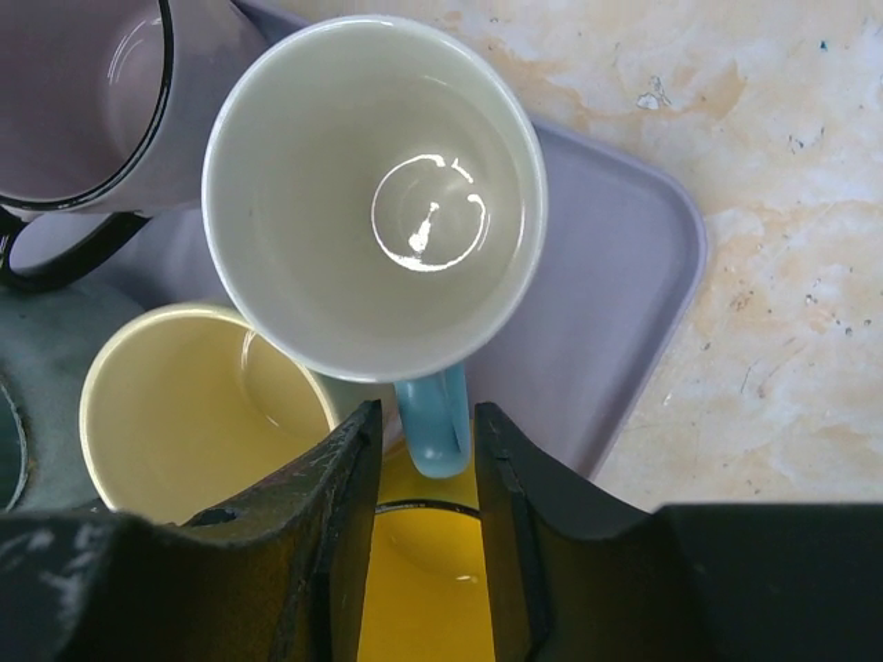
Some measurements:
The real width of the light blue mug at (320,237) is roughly 81mm.
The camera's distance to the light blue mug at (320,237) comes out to 169mm.
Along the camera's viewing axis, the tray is 231mm out.
